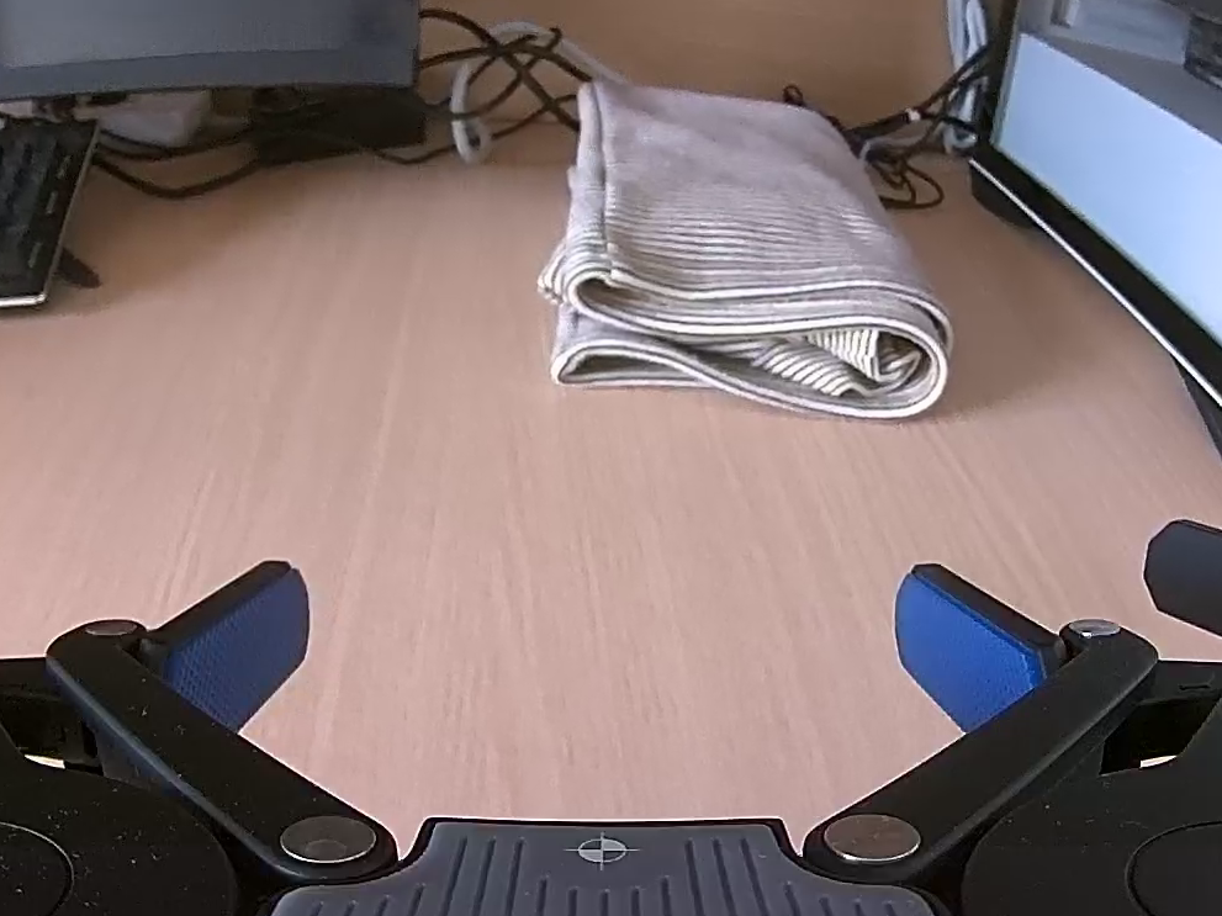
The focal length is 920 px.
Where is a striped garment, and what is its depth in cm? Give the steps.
Pixel: (729, 249)
Edges: (566, 230), (919, 272)
Span in pixels = sqrt((919 - 566)^2 + (272 - 230)^2) = 355 px
Actual span: about 14.1 cm
Depth = focal length * actual span / span in pixels = 920 * 14.1 / 355 = 36.5 cm
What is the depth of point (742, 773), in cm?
21.8
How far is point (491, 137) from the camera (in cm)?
58.6
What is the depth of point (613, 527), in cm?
29.3
